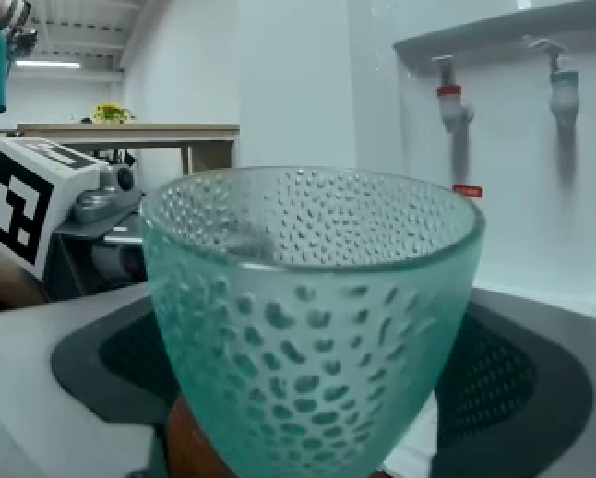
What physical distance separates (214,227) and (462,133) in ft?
1.00

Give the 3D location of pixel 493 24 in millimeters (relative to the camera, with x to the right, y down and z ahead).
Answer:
(200, -200, 182)

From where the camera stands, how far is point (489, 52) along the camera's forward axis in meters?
0.21

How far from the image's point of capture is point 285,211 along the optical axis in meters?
0.10

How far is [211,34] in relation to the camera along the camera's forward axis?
147.5 cm

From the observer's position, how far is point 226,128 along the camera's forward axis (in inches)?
49.66

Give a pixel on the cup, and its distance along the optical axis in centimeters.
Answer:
(309, 331), 4.5 centimeters

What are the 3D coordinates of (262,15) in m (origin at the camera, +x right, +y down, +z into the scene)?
(-0.129, -0.708, 0.703)

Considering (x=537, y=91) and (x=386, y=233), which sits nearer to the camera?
(x=386, y=233)

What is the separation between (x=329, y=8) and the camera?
515mm

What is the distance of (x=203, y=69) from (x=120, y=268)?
1.96 meters

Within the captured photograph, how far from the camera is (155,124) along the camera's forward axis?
1.07 m

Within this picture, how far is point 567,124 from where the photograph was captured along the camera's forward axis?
7.38 inches

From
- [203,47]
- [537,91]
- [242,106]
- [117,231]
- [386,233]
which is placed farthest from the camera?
[203,47]

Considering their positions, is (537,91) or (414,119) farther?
(414,119)

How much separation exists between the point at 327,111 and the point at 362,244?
1.993 feet

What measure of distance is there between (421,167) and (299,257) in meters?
0.28

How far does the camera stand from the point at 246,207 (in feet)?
0.31
